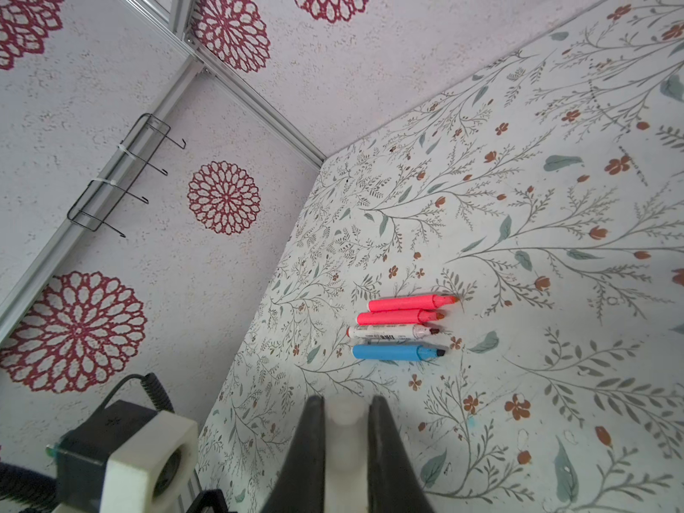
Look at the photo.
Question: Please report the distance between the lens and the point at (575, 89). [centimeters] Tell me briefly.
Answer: Around 29.2 cm.

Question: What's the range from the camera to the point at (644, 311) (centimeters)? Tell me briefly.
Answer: Somewhere near 18.1 cm.

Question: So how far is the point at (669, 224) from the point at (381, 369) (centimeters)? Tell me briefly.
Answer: About 26.2 cm apart.

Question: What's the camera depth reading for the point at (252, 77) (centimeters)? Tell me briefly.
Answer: Close to 69.0 cm.

